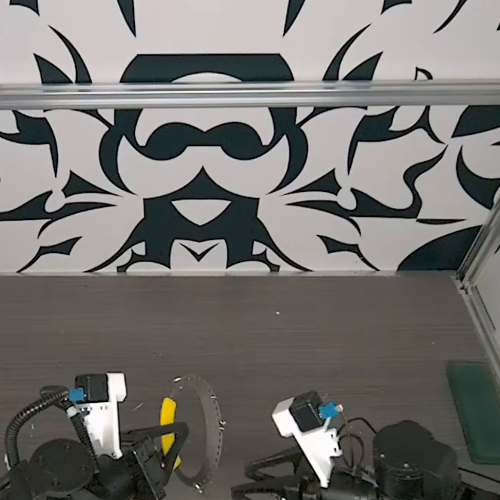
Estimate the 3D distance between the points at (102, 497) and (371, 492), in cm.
26.9
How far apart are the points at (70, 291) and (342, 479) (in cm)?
79.7
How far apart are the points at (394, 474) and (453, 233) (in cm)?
84.9
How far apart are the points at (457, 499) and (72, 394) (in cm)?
39.2
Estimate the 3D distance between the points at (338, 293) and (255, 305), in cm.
18.0
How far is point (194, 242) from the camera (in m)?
1.21
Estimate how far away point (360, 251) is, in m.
1.24
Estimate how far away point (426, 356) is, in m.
1.12
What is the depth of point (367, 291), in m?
1.25
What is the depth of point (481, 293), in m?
1.26
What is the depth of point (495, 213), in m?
1.14
